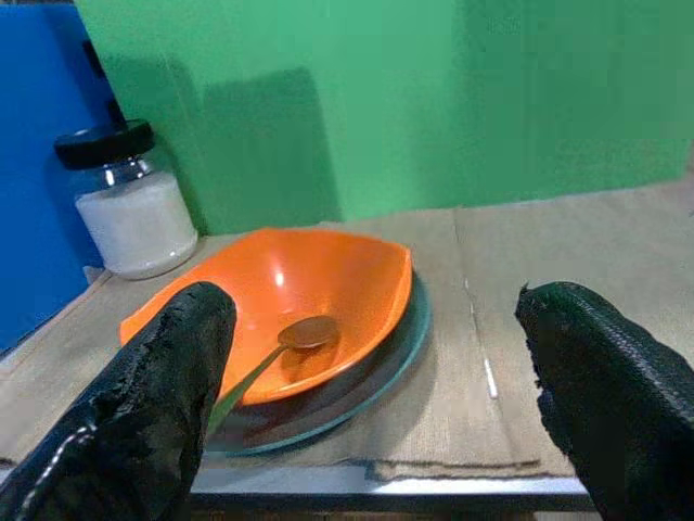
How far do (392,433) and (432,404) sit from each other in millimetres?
32

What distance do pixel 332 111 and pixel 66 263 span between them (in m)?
0.344

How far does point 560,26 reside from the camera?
407mm

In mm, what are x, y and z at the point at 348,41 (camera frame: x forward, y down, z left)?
(435, -214, -1)

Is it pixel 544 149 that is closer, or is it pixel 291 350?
pixel 291 350

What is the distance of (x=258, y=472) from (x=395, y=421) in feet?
0.274

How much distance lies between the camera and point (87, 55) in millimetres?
516

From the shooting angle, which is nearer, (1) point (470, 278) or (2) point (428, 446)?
(2) point (428, 446)

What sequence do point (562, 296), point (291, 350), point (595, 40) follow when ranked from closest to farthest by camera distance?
point (562, 296) < point (291, 350) < point (595, 40)

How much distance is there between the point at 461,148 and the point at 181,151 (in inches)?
12.75

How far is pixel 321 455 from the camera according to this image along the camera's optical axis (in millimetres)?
250

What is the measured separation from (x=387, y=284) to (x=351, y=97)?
0.248 m

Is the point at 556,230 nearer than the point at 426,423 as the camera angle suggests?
No

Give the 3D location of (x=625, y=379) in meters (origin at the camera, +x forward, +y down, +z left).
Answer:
(0.067, 0.019, -0.042)

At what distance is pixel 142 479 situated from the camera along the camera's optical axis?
62mm

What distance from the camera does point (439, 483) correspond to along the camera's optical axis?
0.224 m

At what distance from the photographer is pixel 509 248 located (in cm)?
41.3

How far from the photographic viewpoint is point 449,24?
1.368ft

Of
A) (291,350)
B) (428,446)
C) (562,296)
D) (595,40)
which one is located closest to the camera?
(562,296)

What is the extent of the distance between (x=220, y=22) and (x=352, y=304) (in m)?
0.325

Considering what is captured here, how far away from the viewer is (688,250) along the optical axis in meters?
0.362

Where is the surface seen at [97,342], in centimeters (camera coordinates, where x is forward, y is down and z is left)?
(40.1, 7.9, 23.0)

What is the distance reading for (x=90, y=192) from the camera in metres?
0.468
